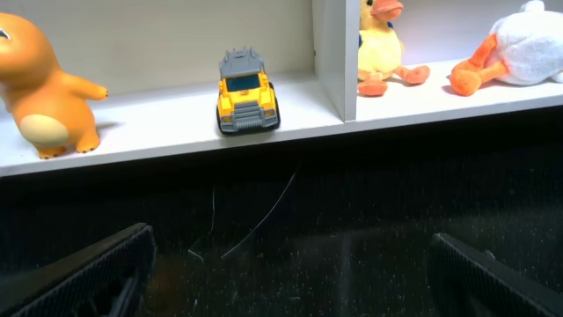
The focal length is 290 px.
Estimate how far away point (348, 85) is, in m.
0.28
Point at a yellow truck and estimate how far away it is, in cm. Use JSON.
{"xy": [247, 102], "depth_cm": 27.1}
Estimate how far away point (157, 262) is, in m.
0.29
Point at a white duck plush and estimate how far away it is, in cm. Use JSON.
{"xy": [516, 58], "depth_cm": 29.4}
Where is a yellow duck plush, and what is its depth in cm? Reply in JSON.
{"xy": [380, 54], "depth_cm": 34.1}
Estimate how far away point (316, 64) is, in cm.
42.8
